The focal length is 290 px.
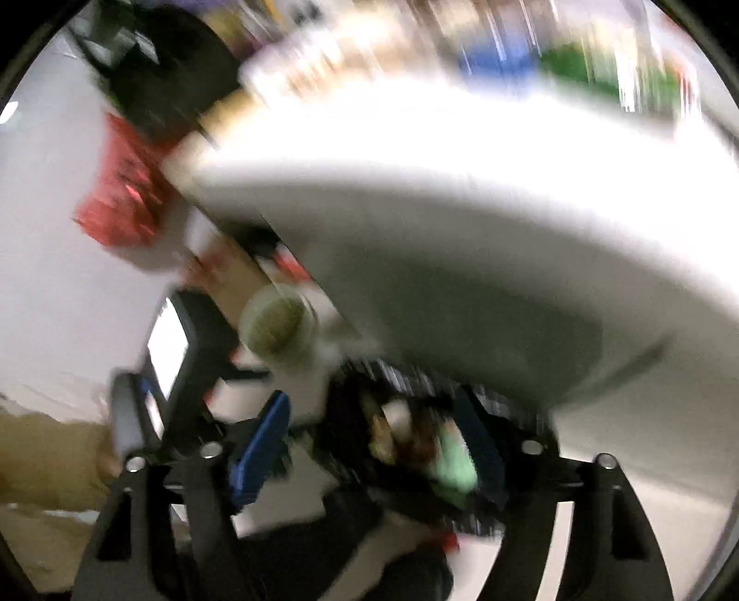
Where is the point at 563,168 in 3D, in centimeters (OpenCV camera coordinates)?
(7.1, -5.7, 7.6)

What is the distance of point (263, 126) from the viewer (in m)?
0.19

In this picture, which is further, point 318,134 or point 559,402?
point 559,402

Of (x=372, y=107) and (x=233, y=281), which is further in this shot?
(x=233, y=281)

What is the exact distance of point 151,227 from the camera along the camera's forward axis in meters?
0.75

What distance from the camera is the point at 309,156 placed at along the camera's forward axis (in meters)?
0.12

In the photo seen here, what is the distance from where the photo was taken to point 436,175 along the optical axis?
90mm

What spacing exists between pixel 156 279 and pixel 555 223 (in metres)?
1.33

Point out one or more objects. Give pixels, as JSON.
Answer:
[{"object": "red bag", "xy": [123, 194]}, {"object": "sleeve", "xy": [51, 463]}, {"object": "tub", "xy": [277, 324]}]

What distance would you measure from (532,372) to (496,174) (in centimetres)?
20.2

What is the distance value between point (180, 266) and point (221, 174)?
1.16 metres

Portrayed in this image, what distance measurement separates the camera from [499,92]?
0.12 meters

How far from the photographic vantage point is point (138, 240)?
731 mm

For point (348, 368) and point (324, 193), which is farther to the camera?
point (348, 368)

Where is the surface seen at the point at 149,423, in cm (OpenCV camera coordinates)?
(-13.3, 6.1, 12.3)

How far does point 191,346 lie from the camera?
0.393ft

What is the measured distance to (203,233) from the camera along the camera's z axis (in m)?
1.05

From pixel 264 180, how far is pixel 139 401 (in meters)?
0.15
